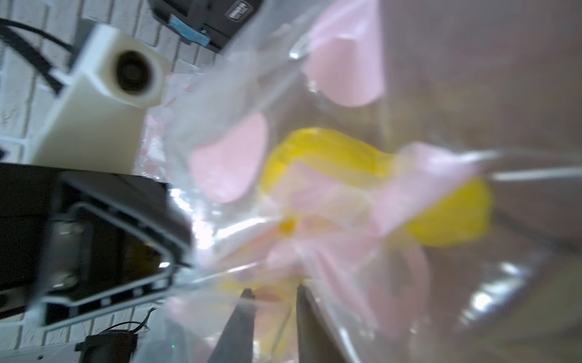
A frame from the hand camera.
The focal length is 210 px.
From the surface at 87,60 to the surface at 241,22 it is 29.7 cm.
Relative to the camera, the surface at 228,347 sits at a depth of 6.2 cm.
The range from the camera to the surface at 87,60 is 9.7 cm.
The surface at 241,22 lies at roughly 33.1 cm from the camera.
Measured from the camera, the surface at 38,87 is 40.6 cm away.
